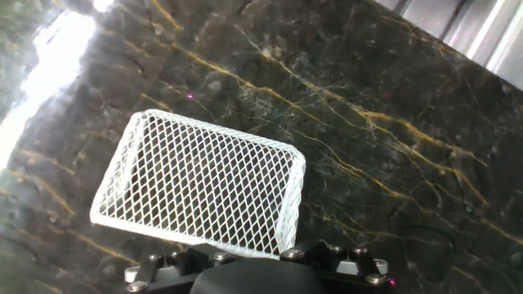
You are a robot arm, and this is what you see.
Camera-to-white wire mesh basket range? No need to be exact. 25 centimetres.
